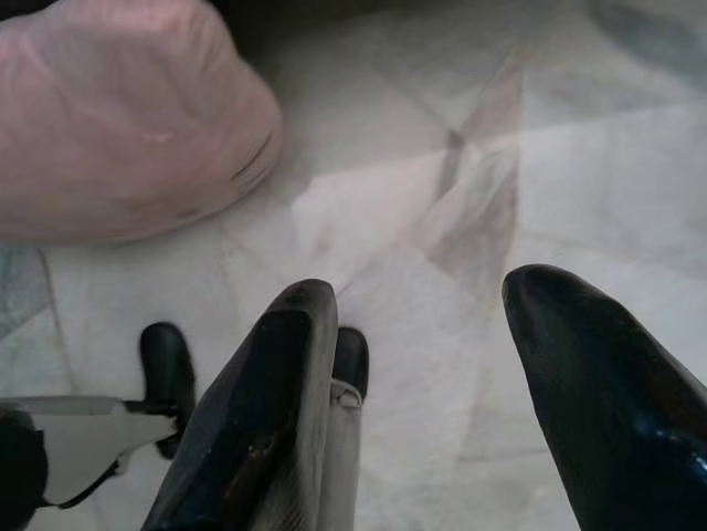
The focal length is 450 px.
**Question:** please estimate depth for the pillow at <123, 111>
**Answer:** 33.3 cm

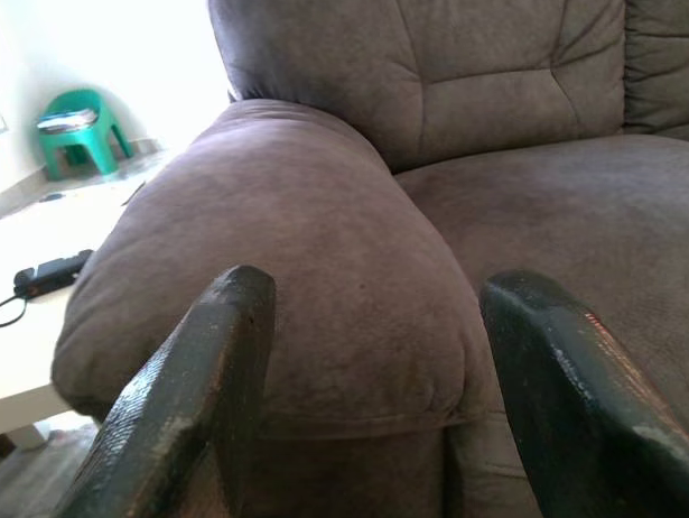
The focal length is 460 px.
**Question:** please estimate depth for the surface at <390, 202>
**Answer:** 37.7 cm

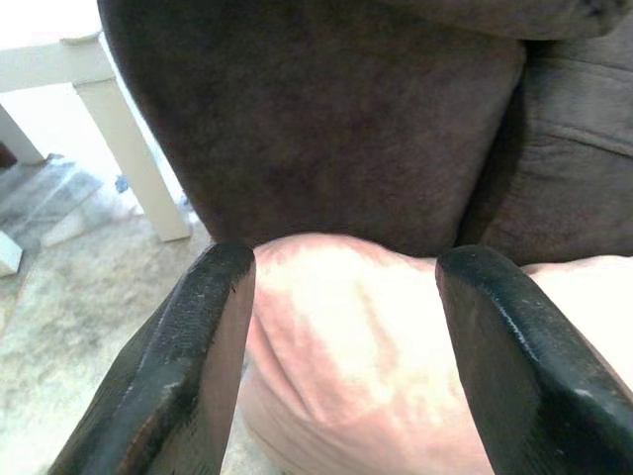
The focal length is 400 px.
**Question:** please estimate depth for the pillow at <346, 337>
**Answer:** 23.3 cm

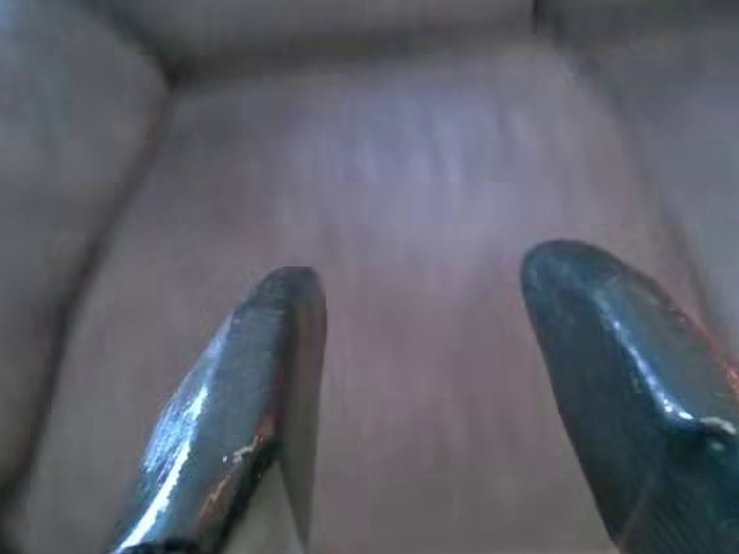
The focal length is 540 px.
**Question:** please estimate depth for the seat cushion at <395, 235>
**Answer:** 41.2 cm

